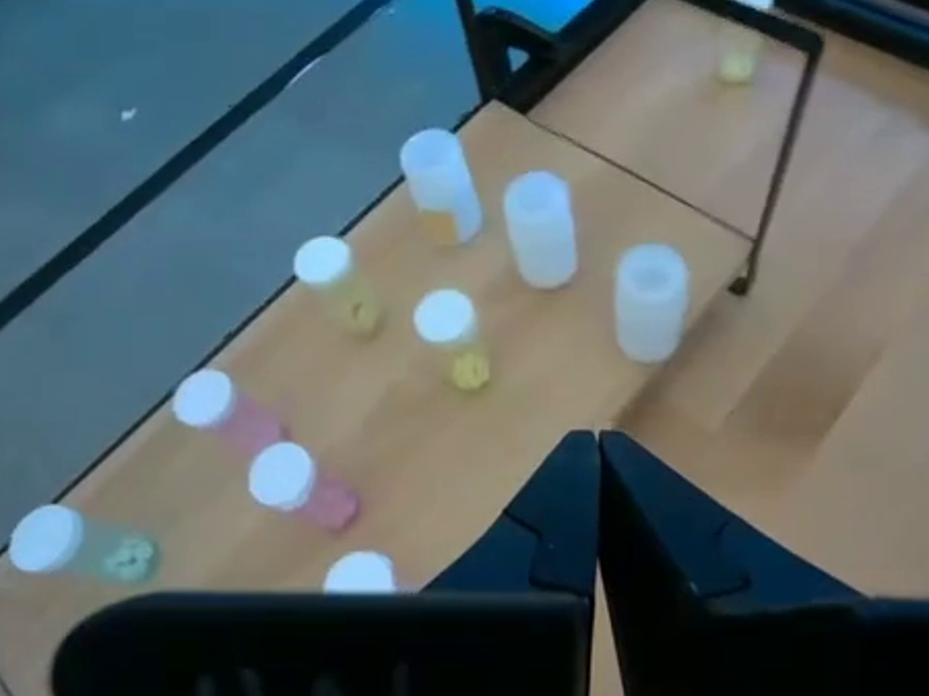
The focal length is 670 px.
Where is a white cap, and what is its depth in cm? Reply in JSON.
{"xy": [48, 531], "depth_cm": 27.3}
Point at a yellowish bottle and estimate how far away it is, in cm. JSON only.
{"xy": [329, 275], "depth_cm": 31.4}
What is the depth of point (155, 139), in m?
1.756
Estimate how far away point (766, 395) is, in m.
0.374
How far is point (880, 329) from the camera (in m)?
0.383
